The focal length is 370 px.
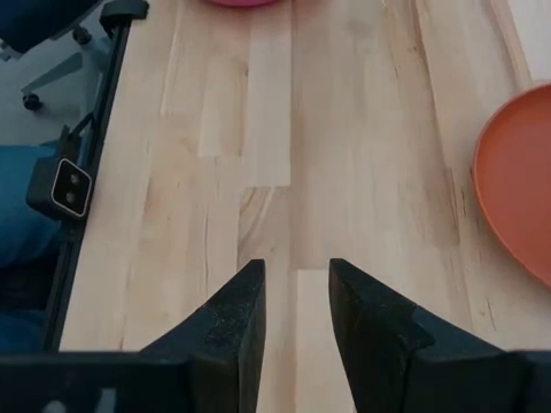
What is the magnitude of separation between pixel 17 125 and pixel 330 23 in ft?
4.683

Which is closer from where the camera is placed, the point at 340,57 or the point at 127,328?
the point at 127,328

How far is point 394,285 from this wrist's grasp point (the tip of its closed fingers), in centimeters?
21.4

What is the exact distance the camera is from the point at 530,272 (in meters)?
0.272

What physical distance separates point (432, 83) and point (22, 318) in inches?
21.17

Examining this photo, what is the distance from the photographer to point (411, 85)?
37.3cm

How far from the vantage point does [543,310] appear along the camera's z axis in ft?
0.928

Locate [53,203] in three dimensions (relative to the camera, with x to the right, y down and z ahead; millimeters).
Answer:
(-187, -2, 308)

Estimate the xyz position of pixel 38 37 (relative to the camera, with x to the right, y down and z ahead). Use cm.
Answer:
(-63.3, -45.2, 97.7)

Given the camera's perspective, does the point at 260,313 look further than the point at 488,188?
No

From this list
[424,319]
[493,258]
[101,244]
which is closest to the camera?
[424,319]

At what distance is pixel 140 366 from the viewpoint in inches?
1.37

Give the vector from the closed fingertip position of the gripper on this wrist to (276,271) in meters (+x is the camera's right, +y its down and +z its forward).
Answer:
(-0.008, 0.035, 0.204)

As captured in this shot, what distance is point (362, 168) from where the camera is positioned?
343 mm

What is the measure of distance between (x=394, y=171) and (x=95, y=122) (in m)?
0.310

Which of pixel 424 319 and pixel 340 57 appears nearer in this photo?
pixel 424 319

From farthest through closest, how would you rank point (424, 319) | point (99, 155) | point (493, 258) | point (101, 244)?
point (99, 155)
point (101, 244)
point (493, 258)
point (424, 319)

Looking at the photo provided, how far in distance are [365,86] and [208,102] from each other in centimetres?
16.2

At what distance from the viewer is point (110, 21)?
45.5 cm

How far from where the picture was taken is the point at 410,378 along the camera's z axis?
62mm

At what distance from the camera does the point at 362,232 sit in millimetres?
320

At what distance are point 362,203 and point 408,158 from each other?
0.062 meters

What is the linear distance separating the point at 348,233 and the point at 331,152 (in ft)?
0.267

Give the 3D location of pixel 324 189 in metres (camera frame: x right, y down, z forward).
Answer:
(0.044, -0.015, 0.338)

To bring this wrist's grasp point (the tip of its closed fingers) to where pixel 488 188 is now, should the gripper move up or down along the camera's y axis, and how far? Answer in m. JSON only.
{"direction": "up", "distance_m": 0.034}

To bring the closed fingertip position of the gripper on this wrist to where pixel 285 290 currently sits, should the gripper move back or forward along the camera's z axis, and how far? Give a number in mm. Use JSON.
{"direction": "forward", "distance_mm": 197}

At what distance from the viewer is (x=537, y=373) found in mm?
37
